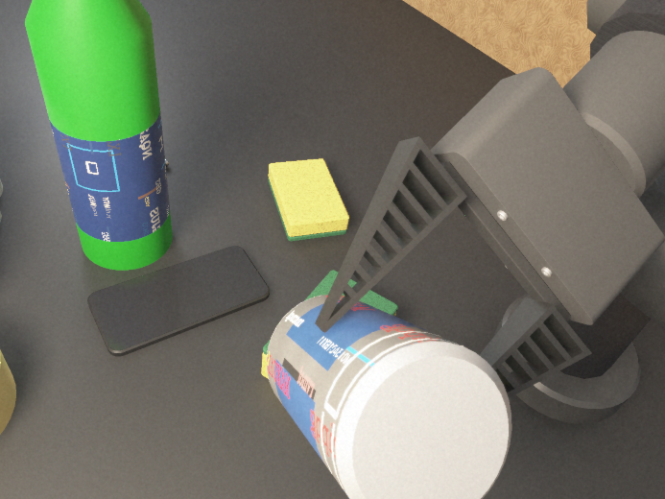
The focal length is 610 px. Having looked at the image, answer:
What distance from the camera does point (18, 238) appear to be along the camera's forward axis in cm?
60.8

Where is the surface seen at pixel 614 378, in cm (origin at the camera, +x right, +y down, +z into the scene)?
(25.1, 11.5, 53.6)

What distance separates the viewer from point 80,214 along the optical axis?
1.818 feet

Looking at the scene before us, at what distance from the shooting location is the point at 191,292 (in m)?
0.578

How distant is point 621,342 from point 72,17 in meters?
0.482

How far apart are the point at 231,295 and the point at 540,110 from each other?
38.9 cm

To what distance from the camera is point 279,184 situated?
26.41 inches

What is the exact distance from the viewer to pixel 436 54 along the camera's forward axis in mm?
972

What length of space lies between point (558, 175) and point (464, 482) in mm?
133

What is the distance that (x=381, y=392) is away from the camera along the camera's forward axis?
0.195 m

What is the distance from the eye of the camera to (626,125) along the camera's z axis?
0.257 metres

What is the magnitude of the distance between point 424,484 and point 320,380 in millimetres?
51

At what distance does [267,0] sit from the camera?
3.361ft

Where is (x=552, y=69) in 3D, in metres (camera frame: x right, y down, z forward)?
(0.330, -0.270, 0.908)

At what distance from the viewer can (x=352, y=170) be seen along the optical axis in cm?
74.5

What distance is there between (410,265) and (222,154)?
26.7 centimetres

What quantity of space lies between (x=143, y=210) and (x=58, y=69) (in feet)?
0.489

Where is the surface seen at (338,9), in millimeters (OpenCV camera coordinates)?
(10, -409, 1036)
